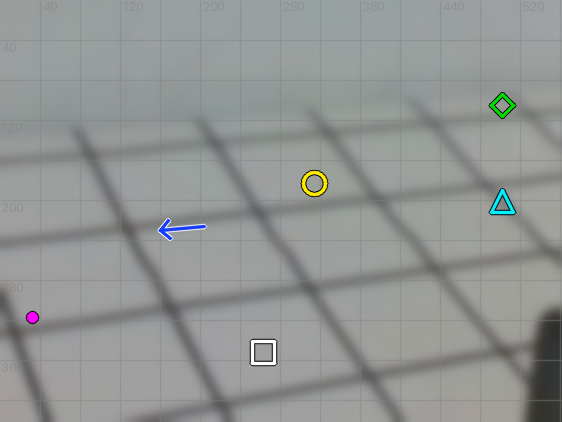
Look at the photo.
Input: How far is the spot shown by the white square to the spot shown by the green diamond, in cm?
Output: 20.5 centimetres or so.
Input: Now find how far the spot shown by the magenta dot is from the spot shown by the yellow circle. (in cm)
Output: Somewhere around 13.1 centimetres.
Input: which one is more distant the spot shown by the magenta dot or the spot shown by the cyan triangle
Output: The spot shown by the cyan triangle is the more distant one.
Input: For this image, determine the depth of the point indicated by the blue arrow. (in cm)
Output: About 40.2 centimetres from the camera.
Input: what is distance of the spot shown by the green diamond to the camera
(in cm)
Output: Maybe 51.7 centimetres.
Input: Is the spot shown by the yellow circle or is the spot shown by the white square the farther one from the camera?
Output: It would be the spot shown by the yellow circle.
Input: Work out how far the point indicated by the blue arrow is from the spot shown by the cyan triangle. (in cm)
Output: Just about 13.7 centimetres.
